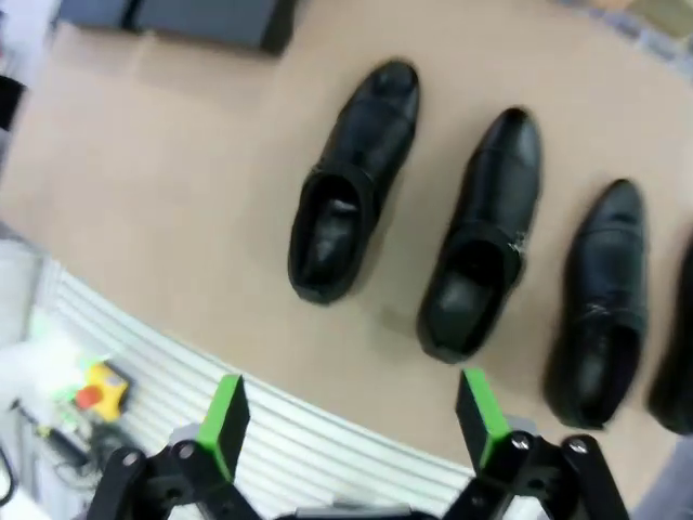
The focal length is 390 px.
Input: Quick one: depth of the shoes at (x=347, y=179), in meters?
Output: That's 0.329m.
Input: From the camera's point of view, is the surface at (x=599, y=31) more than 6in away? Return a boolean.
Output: True
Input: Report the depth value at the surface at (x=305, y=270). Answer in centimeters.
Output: That's 36.6cm.
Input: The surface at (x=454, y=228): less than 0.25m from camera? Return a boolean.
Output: False
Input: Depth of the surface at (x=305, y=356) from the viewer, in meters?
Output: The depth is 0.436m.
